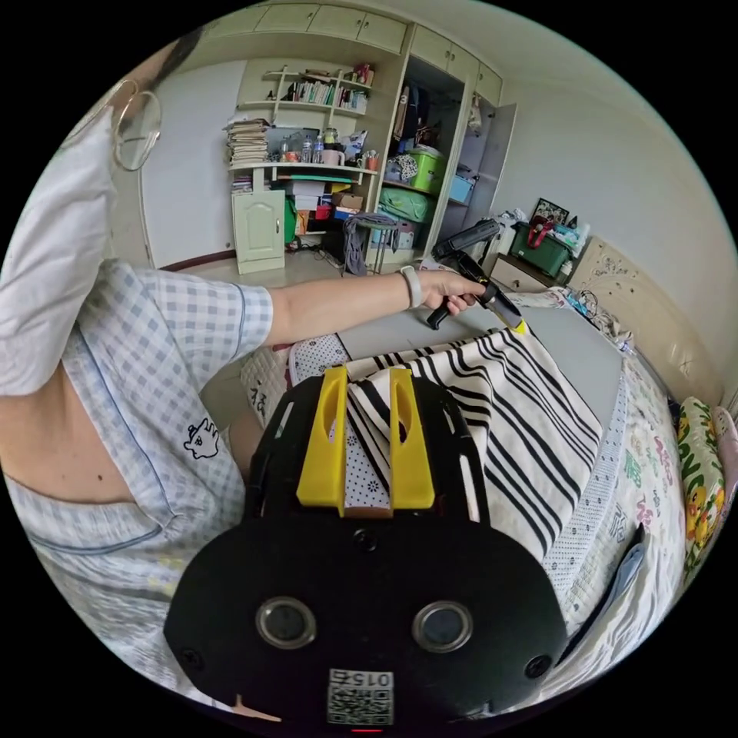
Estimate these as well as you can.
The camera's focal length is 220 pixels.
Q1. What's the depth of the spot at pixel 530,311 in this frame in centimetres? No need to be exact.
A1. 74 cm

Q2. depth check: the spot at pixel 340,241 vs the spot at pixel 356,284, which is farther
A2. The spot at pixel 340,241

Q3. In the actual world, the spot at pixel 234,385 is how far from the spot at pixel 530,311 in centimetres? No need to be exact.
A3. 147 cm

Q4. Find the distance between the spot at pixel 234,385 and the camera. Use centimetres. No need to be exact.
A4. 105 cm

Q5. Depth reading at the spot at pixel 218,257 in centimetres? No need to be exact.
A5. 211 cm

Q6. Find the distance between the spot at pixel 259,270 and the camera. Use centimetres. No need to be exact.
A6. 195 cm

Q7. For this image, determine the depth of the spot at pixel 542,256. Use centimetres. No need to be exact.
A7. 157 cm

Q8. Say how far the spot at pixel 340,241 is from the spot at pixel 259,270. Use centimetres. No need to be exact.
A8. 94 cm

